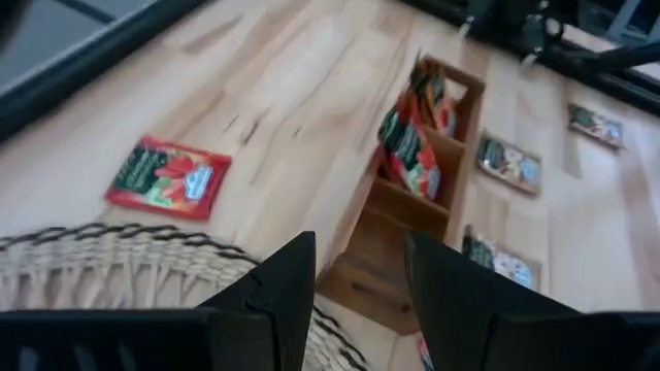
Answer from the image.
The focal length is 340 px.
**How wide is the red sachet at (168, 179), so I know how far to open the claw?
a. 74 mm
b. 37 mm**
a.

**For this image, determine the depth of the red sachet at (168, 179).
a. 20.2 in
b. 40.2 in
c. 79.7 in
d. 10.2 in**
d.

